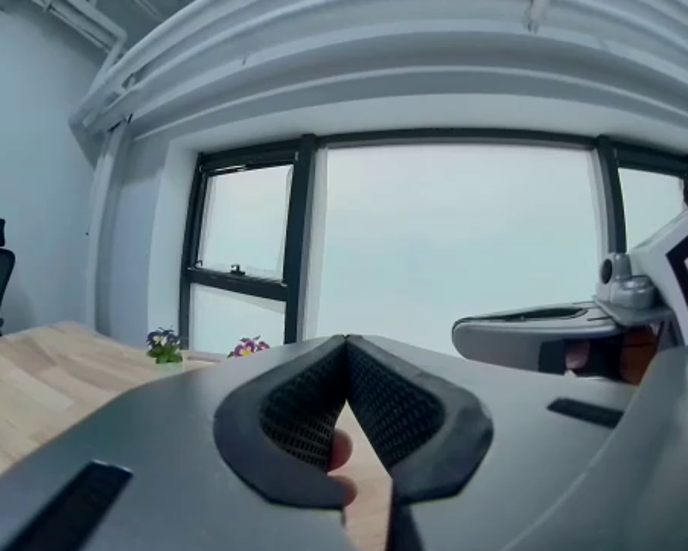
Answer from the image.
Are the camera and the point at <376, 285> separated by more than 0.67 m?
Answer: Yes
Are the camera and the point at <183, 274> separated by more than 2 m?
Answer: No
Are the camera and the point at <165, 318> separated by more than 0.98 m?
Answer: Yes
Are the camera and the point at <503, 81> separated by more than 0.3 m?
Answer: Yes
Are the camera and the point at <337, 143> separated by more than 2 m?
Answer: No
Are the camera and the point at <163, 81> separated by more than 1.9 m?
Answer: No
